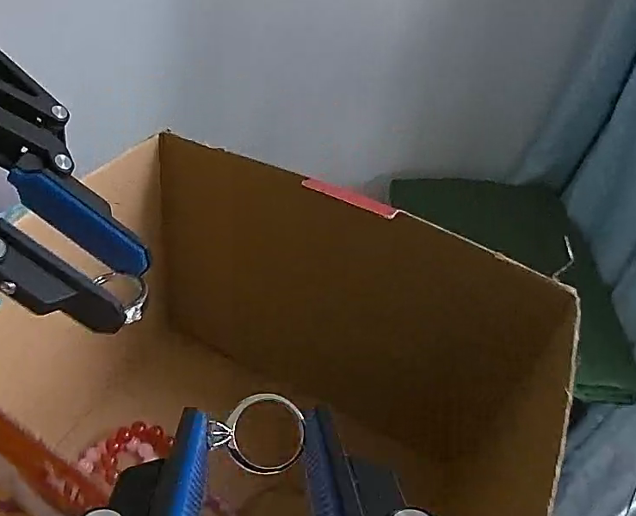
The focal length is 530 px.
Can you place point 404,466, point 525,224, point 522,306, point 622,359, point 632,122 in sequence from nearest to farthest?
point 522,306 → point 404,466 → point 622,359 → point 632,122 → point 525,224

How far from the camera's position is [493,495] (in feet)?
0.863

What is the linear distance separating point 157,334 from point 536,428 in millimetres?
349

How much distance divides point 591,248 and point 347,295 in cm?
70.6

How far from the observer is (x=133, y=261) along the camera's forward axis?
0.183 metres

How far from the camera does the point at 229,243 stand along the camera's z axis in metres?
0.396

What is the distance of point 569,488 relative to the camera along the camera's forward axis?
78.8 centimetres

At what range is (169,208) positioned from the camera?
1.323ft

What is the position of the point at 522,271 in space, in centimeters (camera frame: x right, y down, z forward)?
(12.4, 0.6, 30.3)

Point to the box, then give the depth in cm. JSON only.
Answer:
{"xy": [351, 273], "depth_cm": 35.9}

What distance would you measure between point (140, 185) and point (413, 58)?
0.625 meters

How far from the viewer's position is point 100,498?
167mm

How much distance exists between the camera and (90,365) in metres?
0.391

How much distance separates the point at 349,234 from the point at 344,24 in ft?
1.890

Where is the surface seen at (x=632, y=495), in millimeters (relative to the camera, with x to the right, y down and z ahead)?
(508, 354, 662)

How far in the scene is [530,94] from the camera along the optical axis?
0.908 meters

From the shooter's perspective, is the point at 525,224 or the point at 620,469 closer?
the point at 620,469

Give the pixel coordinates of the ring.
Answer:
[127, 294]

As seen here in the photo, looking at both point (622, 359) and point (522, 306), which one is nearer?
point (522, 306)
